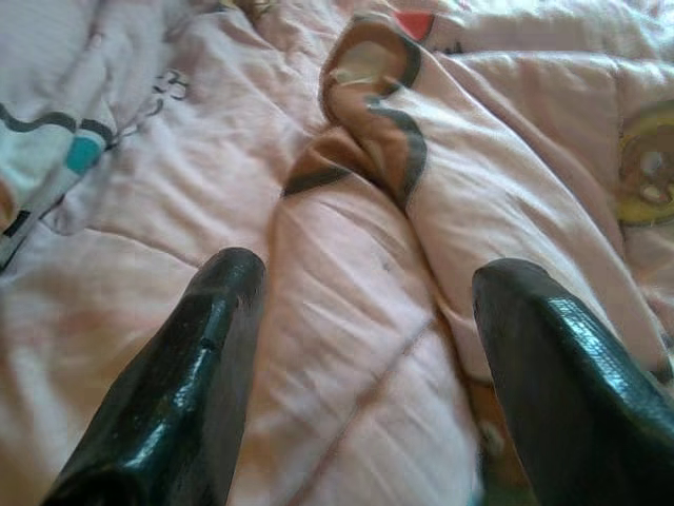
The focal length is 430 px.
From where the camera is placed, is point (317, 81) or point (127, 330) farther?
point (317, 81)

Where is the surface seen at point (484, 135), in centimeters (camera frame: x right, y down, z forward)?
(8.3, -6.7, 23.8)

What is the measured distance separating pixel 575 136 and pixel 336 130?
6.15 inches

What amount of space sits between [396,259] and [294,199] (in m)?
0.074

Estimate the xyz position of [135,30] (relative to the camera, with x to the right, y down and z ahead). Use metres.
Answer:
(-0.166, -0.183, 0.343)

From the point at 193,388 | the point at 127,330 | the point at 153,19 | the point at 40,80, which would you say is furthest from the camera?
the point at 153,19

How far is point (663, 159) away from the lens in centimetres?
25.4

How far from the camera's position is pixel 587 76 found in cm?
27.2

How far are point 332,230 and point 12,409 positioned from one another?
0.164 meters

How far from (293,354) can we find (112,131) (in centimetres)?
22.0

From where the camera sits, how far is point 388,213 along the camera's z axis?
0.224 metres

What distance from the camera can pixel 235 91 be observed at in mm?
335

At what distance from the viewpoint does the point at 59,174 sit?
0.815ft

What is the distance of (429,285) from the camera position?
204 millimetres

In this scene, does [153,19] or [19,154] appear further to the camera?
[153,19]

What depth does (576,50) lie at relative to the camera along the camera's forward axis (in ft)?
1.063

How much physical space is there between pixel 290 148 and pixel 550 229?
0.178 meters

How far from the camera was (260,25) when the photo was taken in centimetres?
41.9

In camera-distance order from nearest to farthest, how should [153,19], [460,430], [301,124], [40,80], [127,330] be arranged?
[460,430] → [127,330] → [40,80] → [301,124] → [153,19]

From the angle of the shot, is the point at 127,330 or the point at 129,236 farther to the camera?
the point at 129,236

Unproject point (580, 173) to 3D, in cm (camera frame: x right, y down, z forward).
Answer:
(15.4, -5.1, 26.5)

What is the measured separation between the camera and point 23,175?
22.4 centimetres

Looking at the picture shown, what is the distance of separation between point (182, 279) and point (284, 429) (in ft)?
0.341
